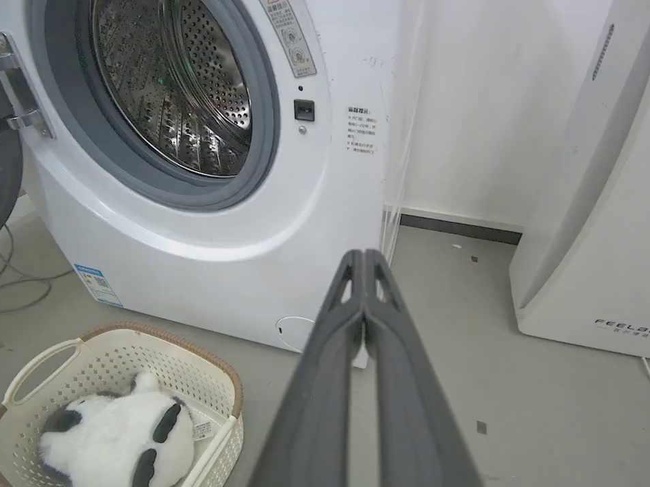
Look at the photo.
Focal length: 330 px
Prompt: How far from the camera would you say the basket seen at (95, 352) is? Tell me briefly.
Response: Depth: 0.564 m.

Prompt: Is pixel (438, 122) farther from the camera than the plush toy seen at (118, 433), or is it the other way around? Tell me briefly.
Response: Pixel (438, 122), I'd say.

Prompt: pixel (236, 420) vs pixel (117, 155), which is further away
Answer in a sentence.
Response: Pixel (117, 155) is further.

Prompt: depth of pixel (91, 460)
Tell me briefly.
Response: Somewhere near 0.430 m.

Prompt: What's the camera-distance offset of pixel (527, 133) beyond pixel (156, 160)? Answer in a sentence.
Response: Pixel (527, 133) sits 0.164 m further back.

